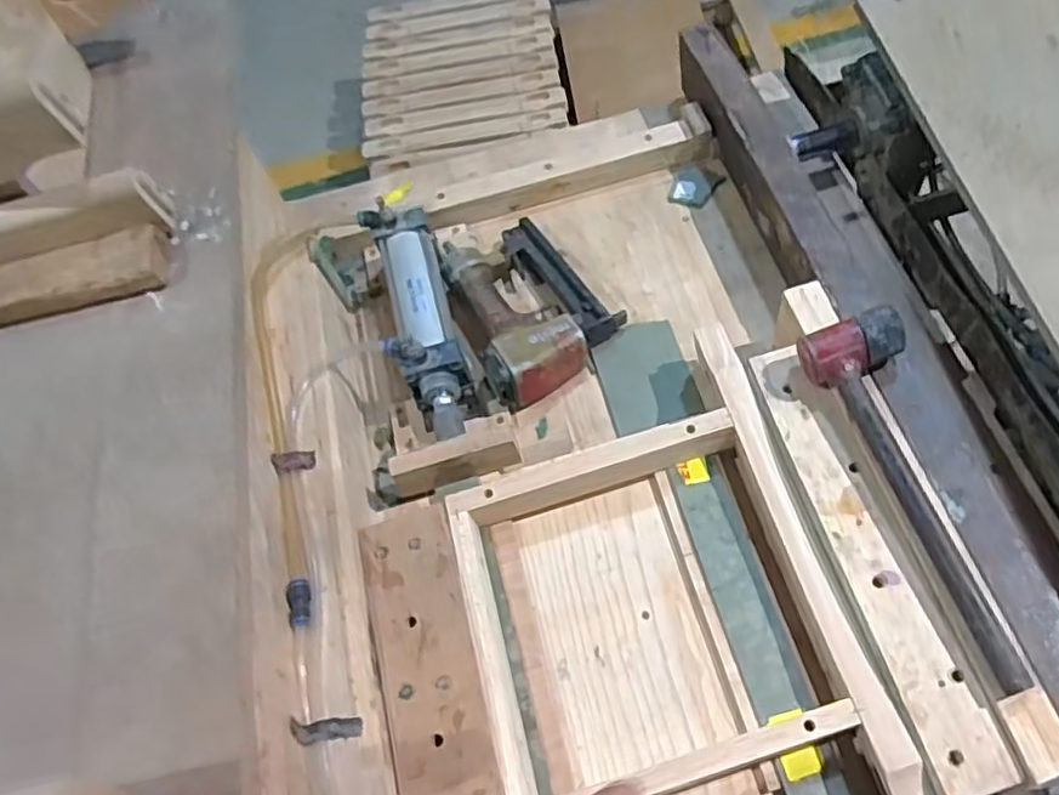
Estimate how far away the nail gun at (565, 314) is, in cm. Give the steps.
Endpoints: (444, 241), (580, 372)
Physical span ~ 20.6 cm
Span in the image = sqrt((580 - 444)**2 + (372 - 241)**2) = 189 px
Focal length ~ 730 px
Distance = focal length * physical span / span in the image = 730 * 20.6 / 189 = 79.6 cm
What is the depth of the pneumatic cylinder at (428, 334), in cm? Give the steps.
Endpoints: (381, 199), (454, 437)
Physical span ~ 26.2 cm
Span in the image = sqrt((454 - 381)**2 + (437 - 199)**2) = 249 px
Distance = focal length * physical span / span in the image = 730 * 26.2 / 249 = 76.8 cm
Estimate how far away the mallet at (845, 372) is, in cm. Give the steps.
Endpoints: (866, 310), (1007, 696)
Physical span ~ 33.2 cm
Span in the image = sqrt((1007 - 866)**2 + (696 - 310)**2) = 411 px
Distance = focal length * physical span / span in the image = 730 * 33.2 / 411 = 59.0 cm
